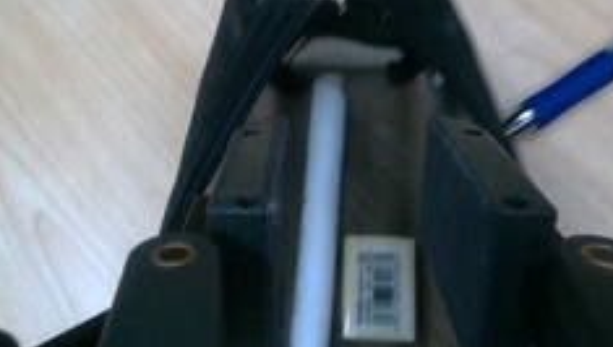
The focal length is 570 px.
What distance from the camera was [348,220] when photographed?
0.661 ft

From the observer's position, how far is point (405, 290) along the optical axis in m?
0.19

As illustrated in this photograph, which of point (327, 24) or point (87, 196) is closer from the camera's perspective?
point (327, 24)

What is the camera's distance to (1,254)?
8.23 inches

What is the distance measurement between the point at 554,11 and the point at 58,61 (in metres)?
0.20

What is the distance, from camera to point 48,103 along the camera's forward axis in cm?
22.4

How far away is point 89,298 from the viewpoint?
20.2 cm

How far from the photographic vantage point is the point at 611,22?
0.703 ft

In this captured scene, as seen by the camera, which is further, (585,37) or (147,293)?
(585,37)

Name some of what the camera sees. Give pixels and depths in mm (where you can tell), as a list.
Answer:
- case (269, 76)
- small barcode label (376, 283): 187 mm
- white pen (319, 220): 194 mm

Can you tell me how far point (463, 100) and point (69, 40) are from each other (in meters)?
0.17

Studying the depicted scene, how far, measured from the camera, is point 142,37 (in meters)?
0.23

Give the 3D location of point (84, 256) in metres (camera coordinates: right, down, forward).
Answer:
(-0.080, 0.030, 0.206)

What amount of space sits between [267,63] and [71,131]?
0.11 m

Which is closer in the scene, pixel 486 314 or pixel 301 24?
pixel 486 314

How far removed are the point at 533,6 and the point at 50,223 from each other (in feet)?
0.66

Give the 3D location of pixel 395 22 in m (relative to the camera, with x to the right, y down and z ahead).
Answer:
(0.023, -0.040, 0.148)

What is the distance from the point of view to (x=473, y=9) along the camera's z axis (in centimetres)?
22.1
